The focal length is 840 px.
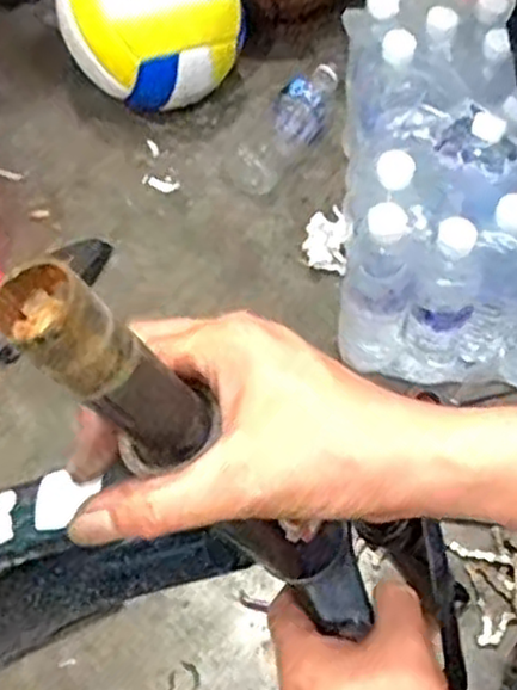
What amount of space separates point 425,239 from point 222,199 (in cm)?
33.6

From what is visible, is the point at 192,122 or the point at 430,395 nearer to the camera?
the point at 430,395

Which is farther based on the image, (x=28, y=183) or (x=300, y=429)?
(x=28, y=183)

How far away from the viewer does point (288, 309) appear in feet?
3.286

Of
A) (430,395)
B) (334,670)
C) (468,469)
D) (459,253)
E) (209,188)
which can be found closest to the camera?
(468,469)

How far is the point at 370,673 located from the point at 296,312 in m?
0.653

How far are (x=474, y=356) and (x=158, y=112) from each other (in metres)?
0.502

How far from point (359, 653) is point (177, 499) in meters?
0.153

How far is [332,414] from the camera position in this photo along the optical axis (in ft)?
0.998

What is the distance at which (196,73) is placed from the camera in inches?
39.76

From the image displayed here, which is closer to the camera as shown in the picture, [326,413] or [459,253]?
[326,413]

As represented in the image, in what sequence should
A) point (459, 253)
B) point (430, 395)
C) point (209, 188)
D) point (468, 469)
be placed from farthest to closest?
point (209, 188)
point (430, 395)
point (459, 253)
point (468, 469)

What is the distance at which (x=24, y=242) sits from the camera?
1016 mm

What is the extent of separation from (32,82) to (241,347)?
38.56 inches

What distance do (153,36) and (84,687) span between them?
68.2cm

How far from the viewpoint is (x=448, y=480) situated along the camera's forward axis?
0.298 metres

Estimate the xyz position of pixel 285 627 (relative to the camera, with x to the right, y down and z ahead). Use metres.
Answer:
(0.014, 0.145, 0.421)

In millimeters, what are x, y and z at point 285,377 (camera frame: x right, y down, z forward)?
(11, 12, 311)

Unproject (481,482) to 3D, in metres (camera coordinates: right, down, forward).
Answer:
(0.081, 0.050, 0.295)

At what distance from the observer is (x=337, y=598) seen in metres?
0.430

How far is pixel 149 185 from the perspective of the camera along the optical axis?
1.050 m

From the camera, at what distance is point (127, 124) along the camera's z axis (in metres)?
1.095

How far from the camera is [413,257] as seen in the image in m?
0.760
